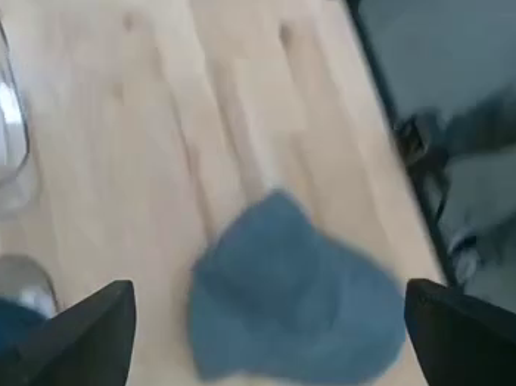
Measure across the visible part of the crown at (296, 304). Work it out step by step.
Actual size ≈ 15.6 cm
Edge pixels: (293, 382), (301, 210)
Size in pixels = √((301 - 293)² + (382 - 210)²) = 172 px
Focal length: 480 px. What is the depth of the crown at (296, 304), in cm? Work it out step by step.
Distance from the camera = focal length × actual size / size in pixels = 480 × 15.6 / 172 = 43.5 cm
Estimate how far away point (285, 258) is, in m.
0.420
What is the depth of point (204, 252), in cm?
46.5
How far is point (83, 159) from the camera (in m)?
0.470
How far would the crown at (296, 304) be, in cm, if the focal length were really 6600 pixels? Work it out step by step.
Distance from the camera = focal length × actual size / size in pixels = 6600 × 15.6 / 172 = 598.6 cm
